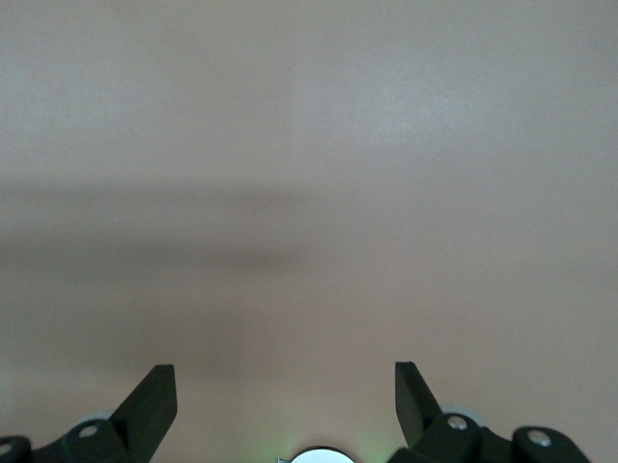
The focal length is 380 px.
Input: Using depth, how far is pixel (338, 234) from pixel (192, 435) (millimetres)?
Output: It comes to 485 millimetres.
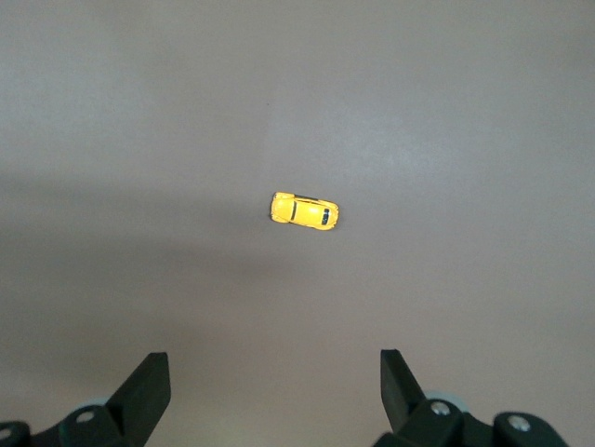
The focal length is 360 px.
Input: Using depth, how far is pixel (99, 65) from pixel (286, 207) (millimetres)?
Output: It comes to 374 millimetres.
